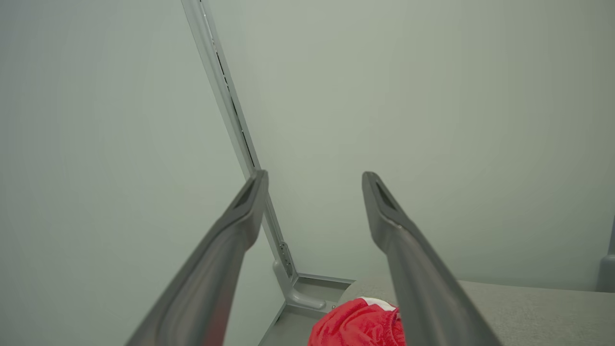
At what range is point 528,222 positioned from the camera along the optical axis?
1.835ft

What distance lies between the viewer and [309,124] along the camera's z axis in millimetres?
679

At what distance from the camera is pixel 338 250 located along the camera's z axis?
0.835m

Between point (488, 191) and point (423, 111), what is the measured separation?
0.263 m

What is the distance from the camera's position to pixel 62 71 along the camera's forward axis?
0.368 metres

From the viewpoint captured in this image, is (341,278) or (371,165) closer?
(371,165)

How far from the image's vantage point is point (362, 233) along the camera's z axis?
76.4cm

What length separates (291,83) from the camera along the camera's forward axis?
63.4cm

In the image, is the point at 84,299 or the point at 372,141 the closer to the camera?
the point at 84,299

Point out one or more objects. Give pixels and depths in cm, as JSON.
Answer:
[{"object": "garment", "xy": [352, 324], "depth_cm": 37.2}, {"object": "grey metal post", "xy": [226, 96], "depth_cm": 67.2}]

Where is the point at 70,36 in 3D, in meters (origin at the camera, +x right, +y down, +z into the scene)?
(-0.406, -0.221, 0.377)

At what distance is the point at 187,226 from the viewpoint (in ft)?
1.841

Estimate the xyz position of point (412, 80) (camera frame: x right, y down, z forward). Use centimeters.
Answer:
(23.2, -18.5, 51.0)

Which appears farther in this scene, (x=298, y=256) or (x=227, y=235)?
(x=298, y=256)

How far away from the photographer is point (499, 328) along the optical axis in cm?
33.2

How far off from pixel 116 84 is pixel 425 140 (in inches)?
27.17

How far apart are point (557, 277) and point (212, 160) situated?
0.962 meters

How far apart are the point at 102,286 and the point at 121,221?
11.7cm
